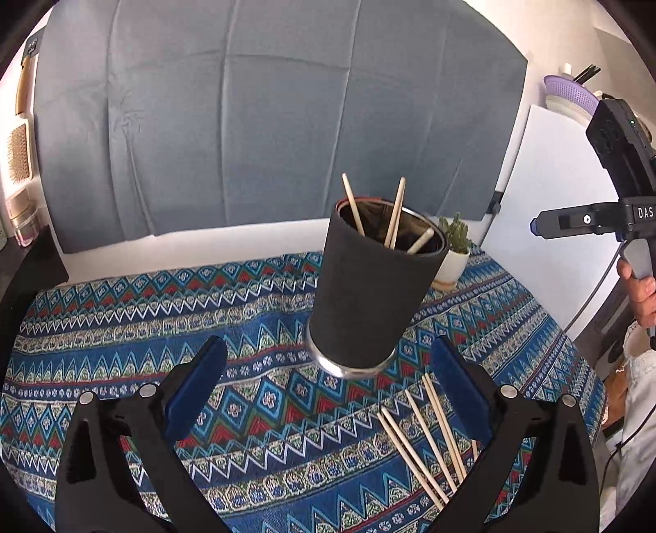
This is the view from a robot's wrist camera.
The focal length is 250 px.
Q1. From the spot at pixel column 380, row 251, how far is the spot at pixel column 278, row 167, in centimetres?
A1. They're about 31.7 centimetres apart.

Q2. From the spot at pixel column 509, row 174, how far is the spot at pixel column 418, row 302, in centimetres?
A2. They're about 79.6 centimetres apart.

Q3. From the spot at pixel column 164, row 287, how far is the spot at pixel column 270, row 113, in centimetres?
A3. They're about 31.4 centimetres apart.

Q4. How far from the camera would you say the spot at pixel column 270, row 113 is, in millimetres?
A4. It's roughly 346 millimetres from the lens.

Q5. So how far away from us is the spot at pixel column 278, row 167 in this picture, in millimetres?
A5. Roughly 415 millimetres.

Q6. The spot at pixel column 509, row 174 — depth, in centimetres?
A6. Roughly 66.8 centimetres.

